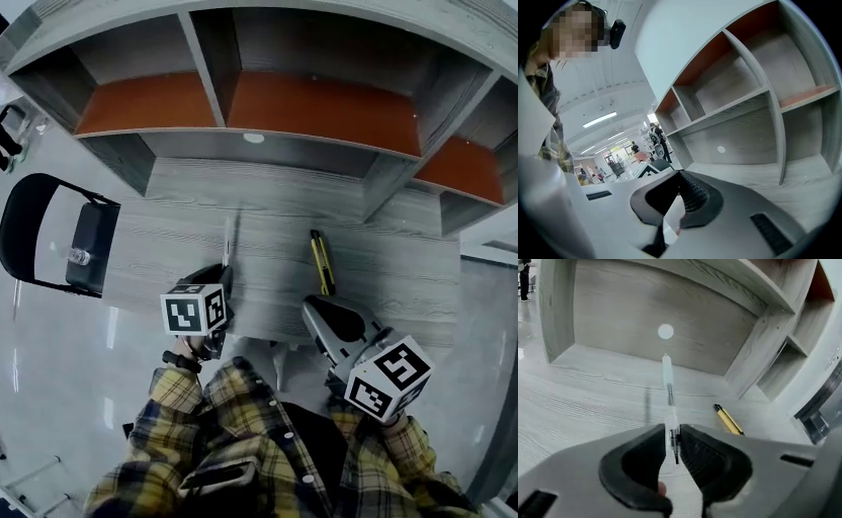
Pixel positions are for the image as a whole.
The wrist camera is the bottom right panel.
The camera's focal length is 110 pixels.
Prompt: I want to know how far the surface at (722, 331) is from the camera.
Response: 35.3 cm

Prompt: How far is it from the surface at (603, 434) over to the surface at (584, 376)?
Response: 16.3 cm

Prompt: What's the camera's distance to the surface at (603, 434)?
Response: 17.6 cm

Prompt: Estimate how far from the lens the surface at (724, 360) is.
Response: 43.9 cm

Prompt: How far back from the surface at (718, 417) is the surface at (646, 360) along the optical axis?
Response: 6.8 cm

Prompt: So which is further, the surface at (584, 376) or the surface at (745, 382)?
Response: the surface at (745, 382)

